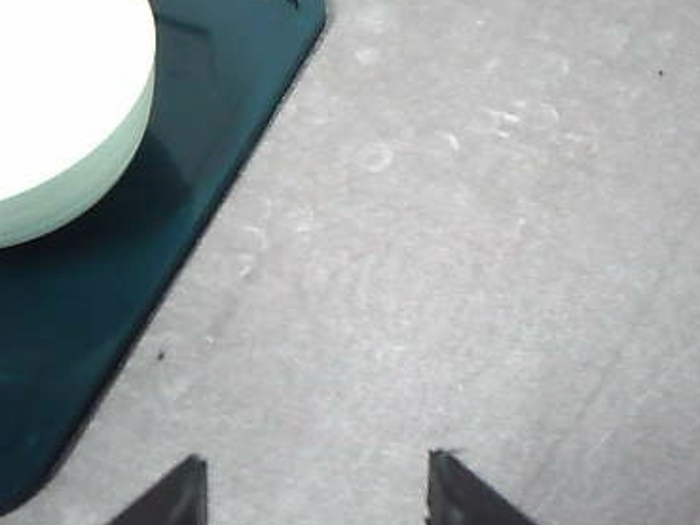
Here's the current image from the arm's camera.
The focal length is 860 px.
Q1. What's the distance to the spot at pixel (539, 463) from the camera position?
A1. about 27.7 cm

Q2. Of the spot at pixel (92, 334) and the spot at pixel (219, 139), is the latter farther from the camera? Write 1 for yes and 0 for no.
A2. 1

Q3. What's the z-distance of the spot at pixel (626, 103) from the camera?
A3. about 36.0 cm

